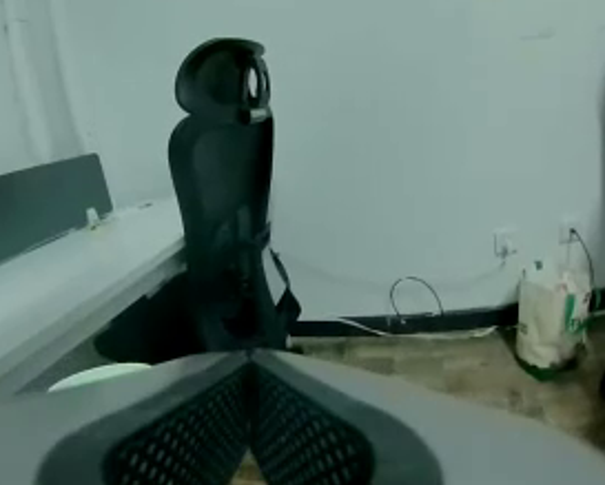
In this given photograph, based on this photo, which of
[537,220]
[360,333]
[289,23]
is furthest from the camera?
[360,333]

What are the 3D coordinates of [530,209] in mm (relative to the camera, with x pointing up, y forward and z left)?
(99, 1129, -833)

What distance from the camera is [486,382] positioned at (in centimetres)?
110.1

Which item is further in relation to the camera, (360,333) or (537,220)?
(360,333)

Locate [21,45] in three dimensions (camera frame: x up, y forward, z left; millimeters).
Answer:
(675, 808, 985)

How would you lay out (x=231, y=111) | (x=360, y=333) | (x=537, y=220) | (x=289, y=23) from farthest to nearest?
(x=360, y=333) → (x=537, y=220) → (x=289, y=23) → (x=231, y=111)

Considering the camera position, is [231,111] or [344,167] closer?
[231,111]

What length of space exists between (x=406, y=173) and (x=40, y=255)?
3.928 feet

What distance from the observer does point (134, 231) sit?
853mm

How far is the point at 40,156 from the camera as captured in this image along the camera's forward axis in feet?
3.026

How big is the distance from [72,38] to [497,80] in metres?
1.670

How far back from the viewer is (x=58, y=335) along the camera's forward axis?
1.368 ft

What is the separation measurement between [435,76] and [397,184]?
0.394 meters

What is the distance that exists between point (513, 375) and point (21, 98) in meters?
1.994

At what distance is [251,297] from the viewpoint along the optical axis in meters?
0.875

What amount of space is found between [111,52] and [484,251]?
5.500 feet

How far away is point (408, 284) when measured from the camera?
4.380ft

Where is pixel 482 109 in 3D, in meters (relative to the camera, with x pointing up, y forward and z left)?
(0.427, 1.028, -0.616)

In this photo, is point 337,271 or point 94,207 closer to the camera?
point 94,207

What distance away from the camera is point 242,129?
763 millimetres

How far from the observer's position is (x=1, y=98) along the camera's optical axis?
2.693ft

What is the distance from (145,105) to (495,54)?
131.0cm

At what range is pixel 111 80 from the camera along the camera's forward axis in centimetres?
114.9
